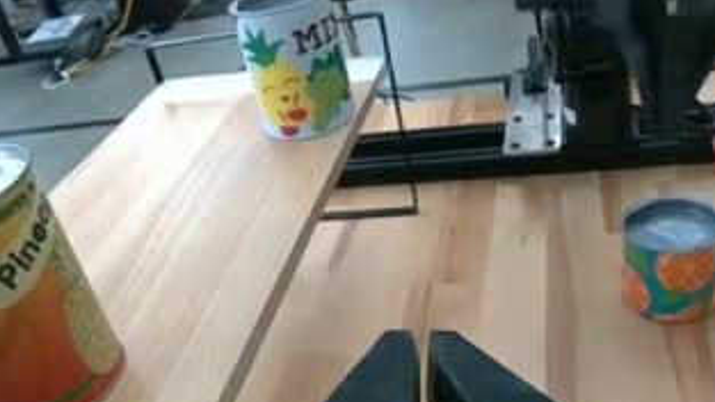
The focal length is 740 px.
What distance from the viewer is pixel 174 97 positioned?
1.968ft

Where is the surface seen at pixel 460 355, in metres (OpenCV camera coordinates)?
(0.013, 0.020, 0.094)

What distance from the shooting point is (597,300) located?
1.672ft

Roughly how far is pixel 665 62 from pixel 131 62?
3.686m

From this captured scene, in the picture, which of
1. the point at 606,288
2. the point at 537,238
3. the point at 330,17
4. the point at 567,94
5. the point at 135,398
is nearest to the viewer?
the point at 135,398

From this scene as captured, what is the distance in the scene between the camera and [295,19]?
0.444 m

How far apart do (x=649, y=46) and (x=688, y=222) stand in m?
0.130

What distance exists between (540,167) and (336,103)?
262 mm

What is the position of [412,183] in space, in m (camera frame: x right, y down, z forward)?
(0.051, -0.015, 0.691)

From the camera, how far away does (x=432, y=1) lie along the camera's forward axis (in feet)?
12.761

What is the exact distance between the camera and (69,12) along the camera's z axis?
13.461 feet

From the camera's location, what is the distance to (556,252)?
0.565m

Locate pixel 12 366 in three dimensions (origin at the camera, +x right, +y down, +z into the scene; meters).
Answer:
(-0.130, 0.062, 0.273)

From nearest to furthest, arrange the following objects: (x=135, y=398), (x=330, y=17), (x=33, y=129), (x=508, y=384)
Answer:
1. (x=508, y=384)
2. (x=135, y=398)
3. (x=330, y=17)
4. (x=33, y=129)

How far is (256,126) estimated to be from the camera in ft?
1.686

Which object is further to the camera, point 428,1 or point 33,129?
point 428,1

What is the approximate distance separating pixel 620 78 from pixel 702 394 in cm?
29.5

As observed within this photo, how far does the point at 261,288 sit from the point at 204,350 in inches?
1.75

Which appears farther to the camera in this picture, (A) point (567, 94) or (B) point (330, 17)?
(A) point (567, 94)

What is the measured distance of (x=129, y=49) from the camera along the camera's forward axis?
3978 millimetres

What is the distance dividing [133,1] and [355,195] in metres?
3.707

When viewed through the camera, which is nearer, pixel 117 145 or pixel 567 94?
pixel 117 145

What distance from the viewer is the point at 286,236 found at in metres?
0.382
